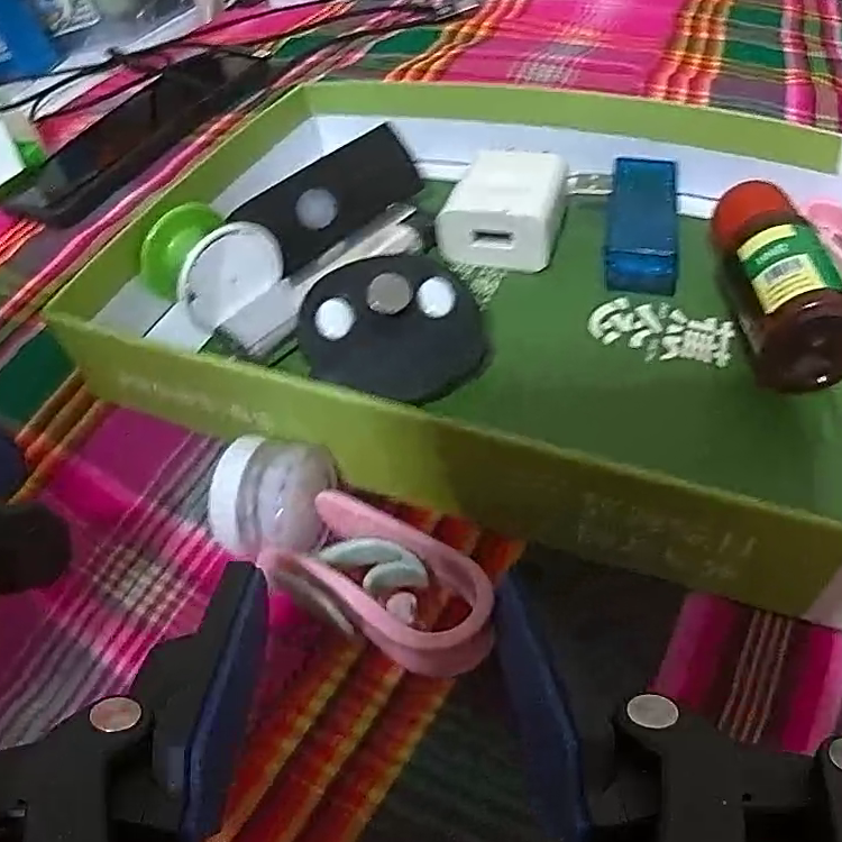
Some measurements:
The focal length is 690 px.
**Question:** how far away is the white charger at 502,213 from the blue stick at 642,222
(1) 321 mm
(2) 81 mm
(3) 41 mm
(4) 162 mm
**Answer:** 3

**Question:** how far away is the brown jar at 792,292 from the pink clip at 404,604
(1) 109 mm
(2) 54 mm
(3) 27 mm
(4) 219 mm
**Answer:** 1

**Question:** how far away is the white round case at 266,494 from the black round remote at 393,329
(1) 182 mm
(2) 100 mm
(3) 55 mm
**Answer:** 3

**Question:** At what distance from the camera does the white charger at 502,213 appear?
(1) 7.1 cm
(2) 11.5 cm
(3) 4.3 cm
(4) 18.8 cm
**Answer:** 4

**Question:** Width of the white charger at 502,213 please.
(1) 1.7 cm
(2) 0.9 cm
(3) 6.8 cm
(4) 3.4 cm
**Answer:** 4

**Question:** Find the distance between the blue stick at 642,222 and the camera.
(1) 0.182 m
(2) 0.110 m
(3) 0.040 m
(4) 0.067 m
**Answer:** 1

